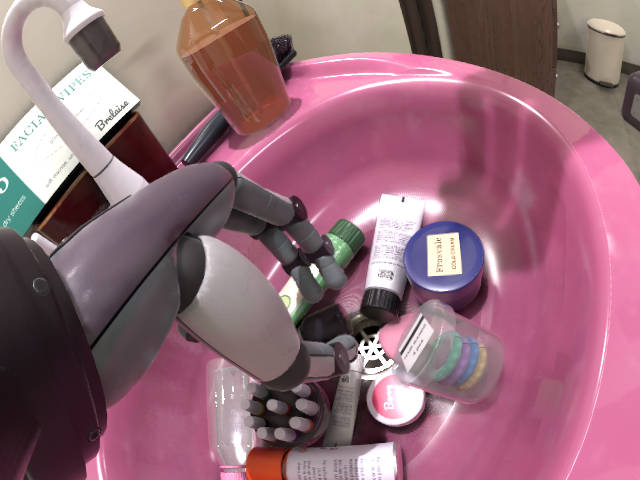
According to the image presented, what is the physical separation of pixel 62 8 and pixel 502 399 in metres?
0.339

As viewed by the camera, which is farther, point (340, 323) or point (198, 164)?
point (340, 323)

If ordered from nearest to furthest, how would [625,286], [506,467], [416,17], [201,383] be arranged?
1. [625,286]
2. [506,467]
3. [201,383]
4. [416,17]

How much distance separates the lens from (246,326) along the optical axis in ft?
0.282

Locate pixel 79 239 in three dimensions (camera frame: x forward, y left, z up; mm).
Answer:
(61, 59, 0)

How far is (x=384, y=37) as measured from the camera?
1.457 m

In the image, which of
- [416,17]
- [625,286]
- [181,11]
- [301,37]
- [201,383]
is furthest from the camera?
[301,37]

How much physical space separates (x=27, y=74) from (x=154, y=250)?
16.9cm

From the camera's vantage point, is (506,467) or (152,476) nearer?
(506,467)

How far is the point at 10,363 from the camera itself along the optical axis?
27 millimetres

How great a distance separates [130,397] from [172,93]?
0.927 ft

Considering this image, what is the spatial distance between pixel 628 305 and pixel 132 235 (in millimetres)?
176

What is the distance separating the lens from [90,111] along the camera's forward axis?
191 mm

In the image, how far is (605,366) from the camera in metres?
0.077

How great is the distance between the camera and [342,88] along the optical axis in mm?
262

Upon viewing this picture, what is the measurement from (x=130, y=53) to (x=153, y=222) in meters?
0.269

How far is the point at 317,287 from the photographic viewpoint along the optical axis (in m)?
0.197

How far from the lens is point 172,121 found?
0.287 metres

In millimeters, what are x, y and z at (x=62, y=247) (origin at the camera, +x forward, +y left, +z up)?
(62, 67, -2)

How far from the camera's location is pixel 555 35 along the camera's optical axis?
2.463 ft

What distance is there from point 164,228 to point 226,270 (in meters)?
0.020

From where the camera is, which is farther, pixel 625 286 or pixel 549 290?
pixel 549 290

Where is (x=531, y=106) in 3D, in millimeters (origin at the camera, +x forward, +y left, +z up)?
(169, -146, 92)
